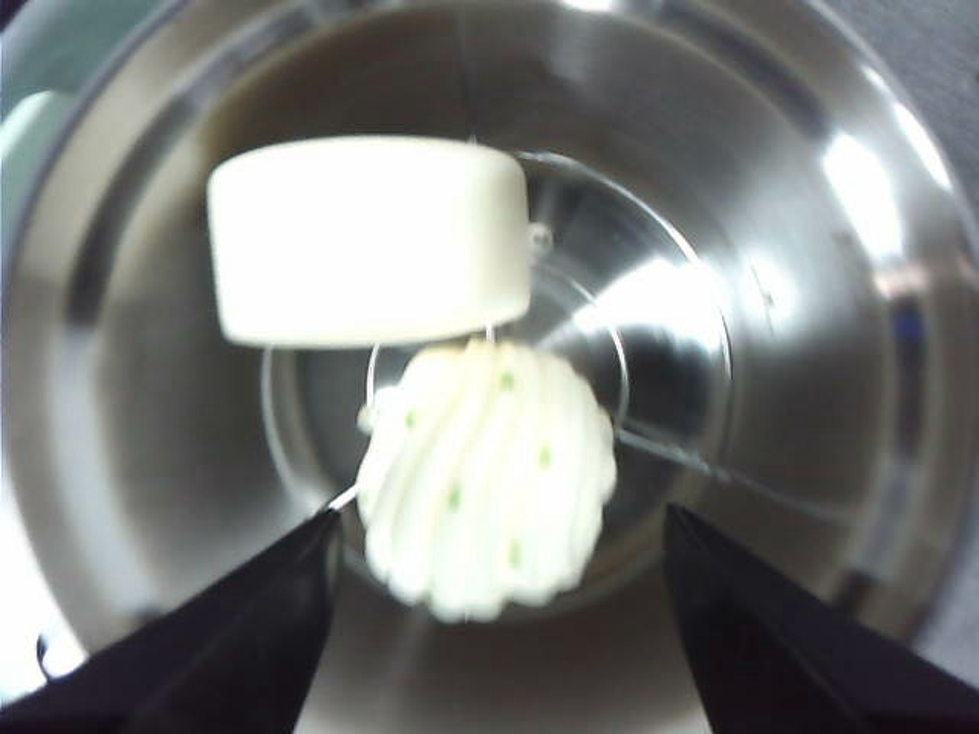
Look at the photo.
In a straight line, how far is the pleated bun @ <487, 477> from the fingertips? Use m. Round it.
around 0.01 m

